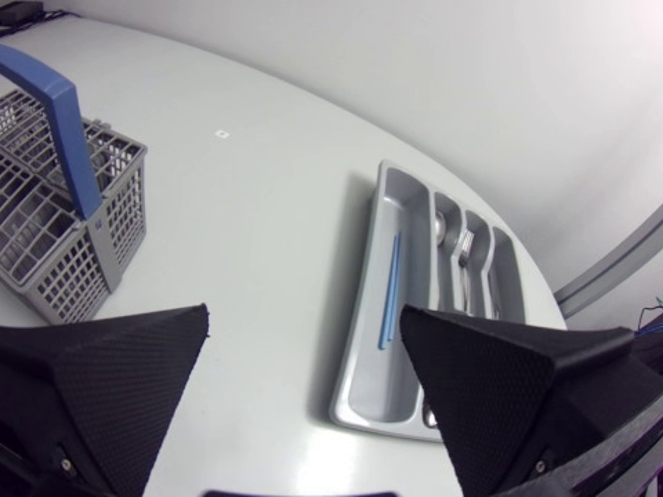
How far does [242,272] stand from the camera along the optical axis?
0.32 metres

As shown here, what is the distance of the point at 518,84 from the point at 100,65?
836 millimetres

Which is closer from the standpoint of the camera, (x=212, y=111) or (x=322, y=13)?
(x=212, y=111)

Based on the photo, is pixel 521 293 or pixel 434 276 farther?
pixel 521 293

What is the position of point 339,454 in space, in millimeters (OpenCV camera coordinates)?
(11, 195, 250)

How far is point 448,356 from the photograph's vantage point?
0.257 feet

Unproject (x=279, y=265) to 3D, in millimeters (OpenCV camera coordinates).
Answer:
(-57, 19, 343)

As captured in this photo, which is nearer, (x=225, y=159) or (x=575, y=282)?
(x=225, y=159)

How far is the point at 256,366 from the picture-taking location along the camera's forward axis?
0.27m

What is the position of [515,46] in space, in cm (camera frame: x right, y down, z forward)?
(36.7, -38.0, 43.5)

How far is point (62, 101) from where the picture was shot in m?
0.10

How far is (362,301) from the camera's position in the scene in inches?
11.99

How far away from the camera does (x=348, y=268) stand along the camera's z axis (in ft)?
1.25

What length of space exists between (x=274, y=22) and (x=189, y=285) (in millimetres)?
547

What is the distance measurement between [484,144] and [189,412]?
0.71 m

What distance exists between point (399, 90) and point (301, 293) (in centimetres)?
47.7

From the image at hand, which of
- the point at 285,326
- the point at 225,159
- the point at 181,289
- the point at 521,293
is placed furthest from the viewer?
the point at 521,293

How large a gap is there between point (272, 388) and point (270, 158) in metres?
0.32

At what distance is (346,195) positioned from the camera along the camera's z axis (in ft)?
1.50

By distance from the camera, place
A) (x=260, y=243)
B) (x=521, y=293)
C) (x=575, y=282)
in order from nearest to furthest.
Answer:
1. (x=260, y=243)
2. (x=521, y=293)
3. (x=575, y=282)

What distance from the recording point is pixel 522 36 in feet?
1.36

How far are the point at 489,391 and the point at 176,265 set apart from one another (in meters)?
0.30

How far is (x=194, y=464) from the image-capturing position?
195 mm
